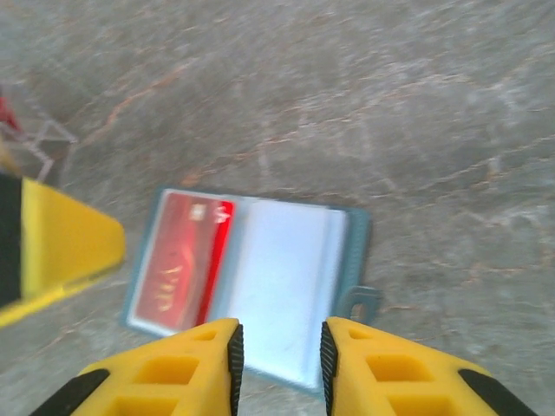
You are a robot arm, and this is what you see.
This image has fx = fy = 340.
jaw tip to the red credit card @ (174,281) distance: 14.5 cm.
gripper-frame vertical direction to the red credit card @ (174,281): Down.
